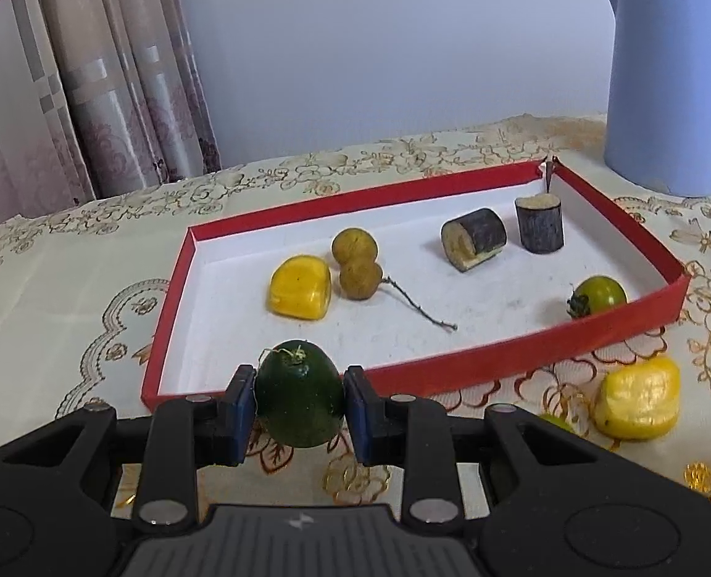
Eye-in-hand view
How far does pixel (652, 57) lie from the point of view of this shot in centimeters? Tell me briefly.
Close to 33.2 cm.
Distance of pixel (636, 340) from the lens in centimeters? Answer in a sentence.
That's 24.0 cm.
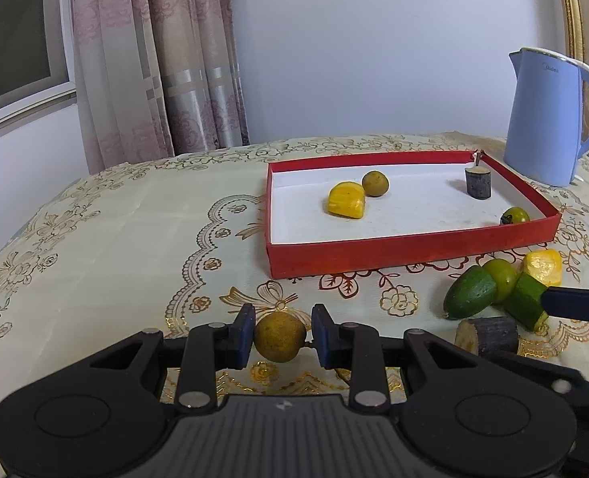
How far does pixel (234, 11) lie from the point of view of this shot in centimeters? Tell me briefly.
Close to 97.3 cm.
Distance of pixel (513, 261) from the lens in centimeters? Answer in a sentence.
That's 23.1 cm.
